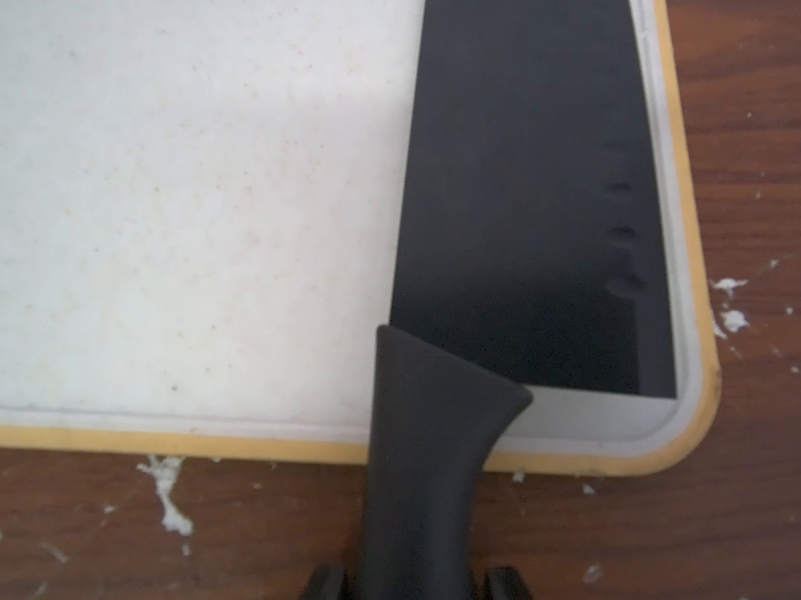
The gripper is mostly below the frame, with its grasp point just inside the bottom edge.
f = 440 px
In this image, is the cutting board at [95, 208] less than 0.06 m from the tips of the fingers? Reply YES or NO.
NO
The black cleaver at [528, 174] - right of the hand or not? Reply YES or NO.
YES
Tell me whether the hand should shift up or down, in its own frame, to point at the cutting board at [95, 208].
It's up.
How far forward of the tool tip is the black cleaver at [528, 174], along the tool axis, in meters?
0.06 m more.
